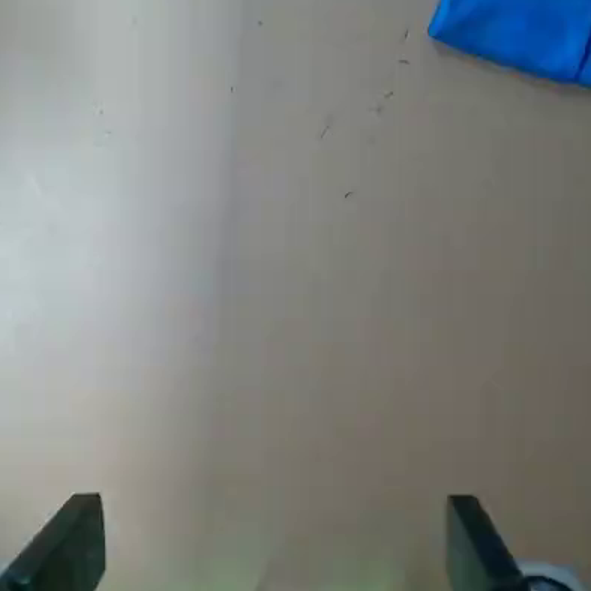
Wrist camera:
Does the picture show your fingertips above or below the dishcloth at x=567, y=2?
In the picture, the fingertips are below the dishcloth at x=567, y=2.
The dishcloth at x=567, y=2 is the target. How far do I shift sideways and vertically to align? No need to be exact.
8 in to the right and 10 in up, roughly.
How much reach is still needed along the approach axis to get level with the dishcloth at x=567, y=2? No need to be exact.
Roughly 12 in.
